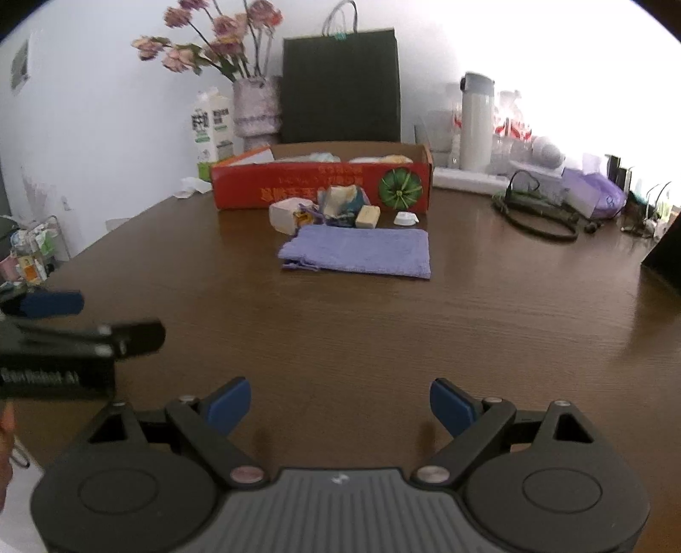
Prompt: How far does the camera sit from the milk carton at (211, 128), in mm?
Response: The z-distance from the camera to the milk carton at (211, 128) is 584 millimeters.

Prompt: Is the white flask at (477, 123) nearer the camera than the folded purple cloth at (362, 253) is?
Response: no

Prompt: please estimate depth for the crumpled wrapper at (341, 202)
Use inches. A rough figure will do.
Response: The z-distance from the camera to the crumpled wrapper at (341, 202) is 14 inches.

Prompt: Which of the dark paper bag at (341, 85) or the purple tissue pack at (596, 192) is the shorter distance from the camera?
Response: When the dark paper bag at (341, 85) and the purple tissue pack at (596, 192) are compared by distance to the camera, the closer is the purple tissue pack.

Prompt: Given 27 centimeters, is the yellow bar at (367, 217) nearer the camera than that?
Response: no

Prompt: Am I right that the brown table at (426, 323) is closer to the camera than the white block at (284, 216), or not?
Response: yes

